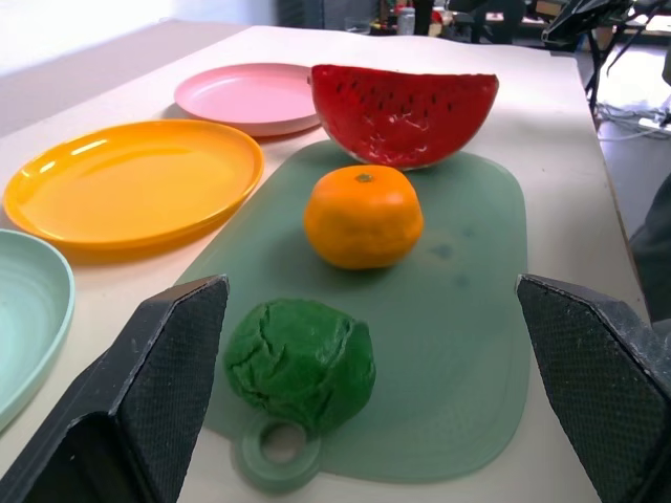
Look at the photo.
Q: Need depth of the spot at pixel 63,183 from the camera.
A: 34.2 cm
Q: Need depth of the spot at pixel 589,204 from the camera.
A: 33.4 cm
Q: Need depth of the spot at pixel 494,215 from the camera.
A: 31.6 cm
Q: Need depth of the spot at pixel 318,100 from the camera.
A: 35.0 cm
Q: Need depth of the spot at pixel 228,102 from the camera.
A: 49.0 cm
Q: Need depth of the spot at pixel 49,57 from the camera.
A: 65.4 cm
